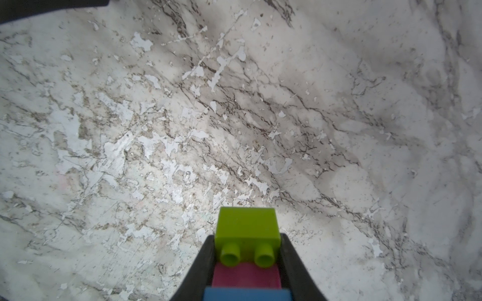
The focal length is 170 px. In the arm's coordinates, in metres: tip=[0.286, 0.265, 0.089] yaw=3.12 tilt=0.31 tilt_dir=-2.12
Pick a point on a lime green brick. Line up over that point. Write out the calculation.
Lime green brick: at (246, 237)
Spot straight below the gripper: (243, 246)
Offset right in the image ~ 0.000 m
Offset up in the image ~ 0.015 m
Image right, in the arm's axes = (cos(yaw), sin(yaw)) = (cos(3.12), sin(3.12)) = (-1.000, 0.022)
Image up, in the arm's axes = (-sin(yaw), cos(yaw)) = (-0.022, -1.000)
Move = offset right * image right + offset up * image up = 0.000 * (-1.000, 0.022) + 0.015 * (-0.022, -1.000) = (0.000, -0.015) m
Goal = tip + move = (0.286, 0.265) + (0.000, -0.015) = (0.286, 0.250) m
Length of the move = sqrt(0.000**2 + (-0.015)**2) = 0.015 m
Lined up before the move (within 0.02 m)? 0.015 < 0.02, so yes
